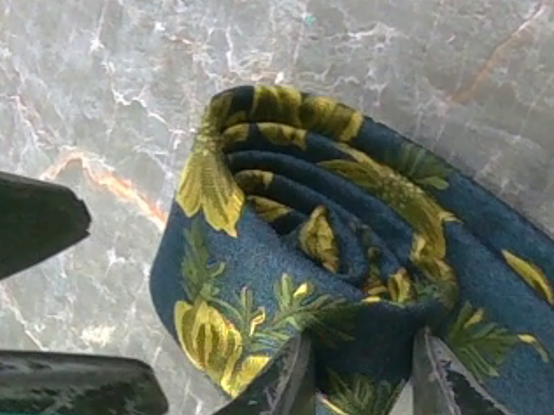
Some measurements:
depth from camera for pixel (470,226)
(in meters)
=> 0.165 m
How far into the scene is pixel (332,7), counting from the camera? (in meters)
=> 0.206 m
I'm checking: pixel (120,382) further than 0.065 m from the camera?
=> yep
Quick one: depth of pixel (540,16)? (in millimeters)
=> 161 mm
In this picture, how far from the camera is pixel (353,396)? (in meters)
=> 0.146 m
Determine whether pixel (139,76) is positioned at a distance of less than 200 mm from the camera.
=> nope
